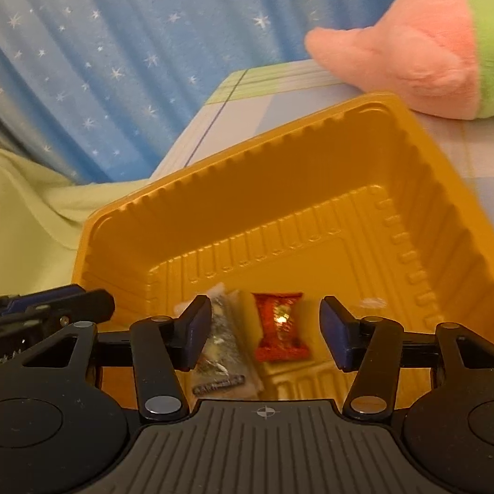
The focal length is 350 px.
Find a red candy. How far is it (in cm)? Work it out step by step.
Pixel: (280, 331)
Endpoints: (280, 293), (282, 362)
Size in pixels = √((282 − 280)² + (362 − 293)²) = 69 px
Physical size ≈ 4.5 cm
Depth = focal length × physical size ÷ size in pixels = 350 × 4.5 ÷ 69 = 22.8 cm
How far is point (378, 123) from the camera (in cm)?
23.6
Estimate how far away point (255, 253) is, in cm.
28.0
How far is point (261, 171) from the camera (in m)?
0.263
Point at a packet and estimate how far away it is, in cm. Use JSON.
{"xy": [221, 352], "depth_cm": 21.1}
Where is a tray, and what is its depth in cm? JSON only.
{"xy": [313, 139], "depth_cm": 24.8}
